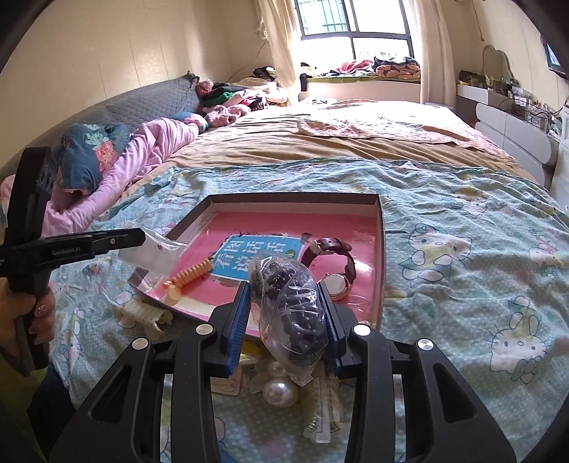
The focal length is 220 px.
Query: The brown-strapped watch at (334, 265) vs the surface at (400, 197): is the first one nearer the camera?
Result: yep
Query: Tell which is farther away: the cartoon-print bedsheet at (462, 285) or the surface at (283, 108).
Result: the surface at (283, 108)
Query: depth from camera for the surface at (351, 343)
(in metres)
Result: about 0.071 metres
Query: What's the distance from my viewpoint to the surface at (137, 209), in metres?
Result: about 0.547 metres
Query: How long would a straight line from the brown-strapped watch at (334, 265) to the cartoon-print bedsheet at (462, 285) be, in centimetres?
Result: about 15.8 centimetres
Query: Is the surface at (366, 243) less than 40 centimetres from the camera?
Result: yep
